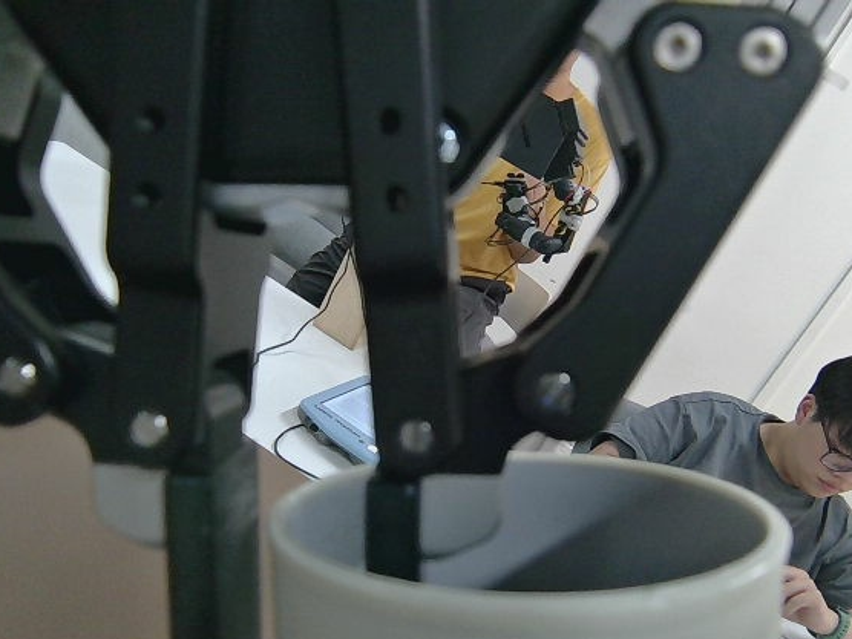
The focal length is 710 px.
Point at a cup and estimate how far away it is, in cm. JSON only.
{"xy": [612, 601], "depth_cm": 8.8}
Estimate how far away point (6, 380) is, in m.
0.10
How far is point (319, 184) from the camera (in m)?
0.10
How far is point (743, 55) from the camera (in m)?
0.09
